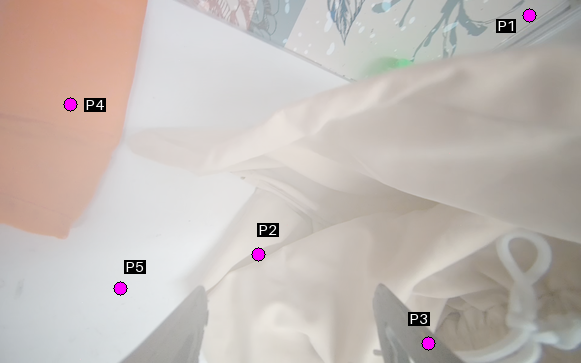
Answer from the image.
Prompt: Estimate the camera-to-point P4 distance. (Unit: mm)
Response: 187 mm.

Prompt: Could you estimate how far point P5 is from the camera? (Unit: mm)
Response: 176 mm.

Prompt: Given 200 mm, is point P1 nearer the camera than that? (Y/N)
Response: N.

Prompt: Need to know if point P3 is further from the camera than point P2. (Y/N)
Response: N.

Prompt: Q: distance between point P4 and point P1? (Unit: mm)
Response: 906 mm.

